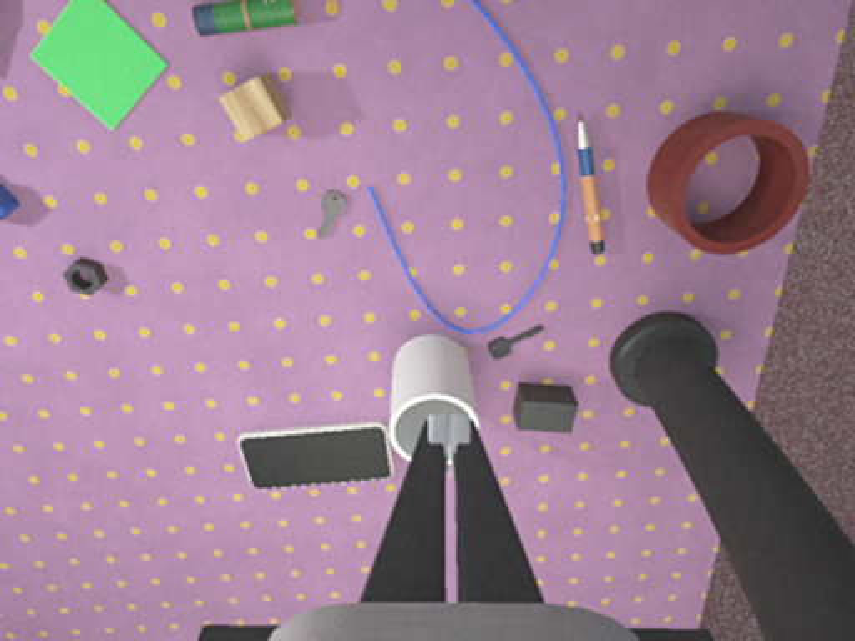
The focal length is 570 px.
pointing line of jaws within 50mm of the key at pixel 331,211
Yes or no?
No.
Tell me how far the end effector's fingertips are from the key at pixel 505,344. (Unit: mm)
326mm.
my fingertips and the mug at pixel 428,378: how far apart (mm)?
257mm.
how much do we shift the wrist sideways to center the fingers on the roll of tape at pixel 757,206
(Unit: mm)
235mm to the right.
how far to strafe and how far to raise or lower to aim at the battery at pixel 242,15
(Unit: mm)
133mm to the left; 111mm up.
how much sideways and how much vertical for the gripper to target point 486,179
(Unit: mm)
31mm to the right; 0mm up.
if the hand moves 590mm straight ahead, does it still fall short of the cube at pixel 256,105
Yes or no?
No.
